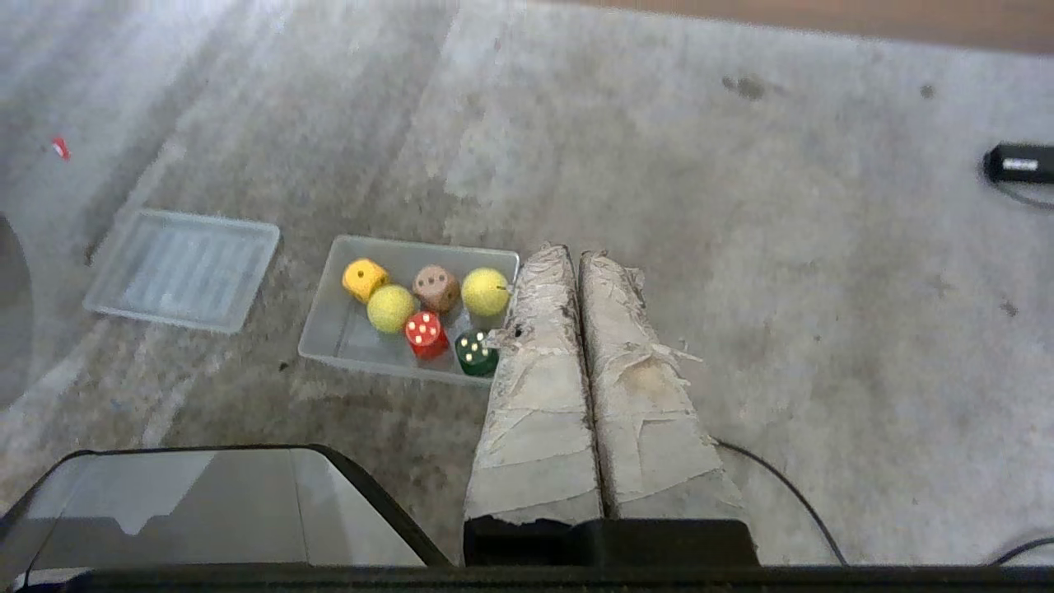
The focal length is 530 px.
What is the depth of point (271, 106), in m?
0.970
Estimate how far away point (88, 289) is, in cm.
83.9
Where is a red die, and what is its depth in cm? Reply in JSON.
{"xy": [426, 336], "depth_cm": 70.2}
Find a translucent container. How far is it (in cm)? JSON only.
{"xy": [184, 262], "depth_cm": 84.3}
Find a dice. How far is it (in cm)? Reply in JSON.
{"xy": [437, 289], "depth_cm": 72.8}
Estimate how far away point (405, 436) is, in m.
0.705
